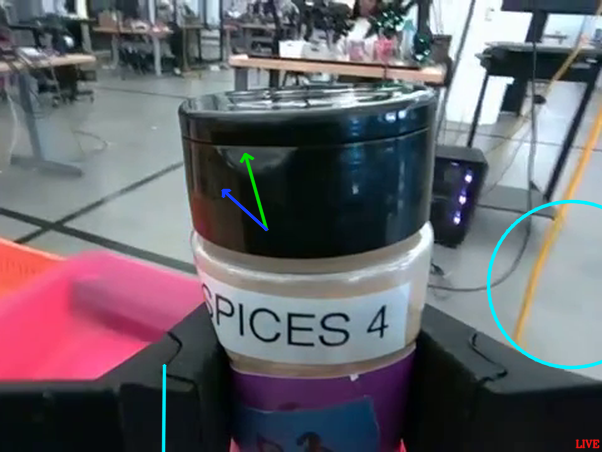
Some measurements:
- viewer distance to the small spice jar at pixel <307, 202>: 5.9 centimeters
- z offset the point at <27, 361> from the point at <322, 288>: 18.6 centimeters
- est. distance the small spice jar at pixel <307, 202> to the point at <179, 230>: 221.4 centimeters
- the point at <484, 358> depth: 6.7 centimeters
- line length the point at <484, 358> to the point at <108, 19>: 632.7 centimeters
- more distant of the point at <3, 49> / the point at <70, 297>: the point at <3, 49>
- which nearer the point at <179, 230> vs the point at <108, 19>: the point at <179, 230>
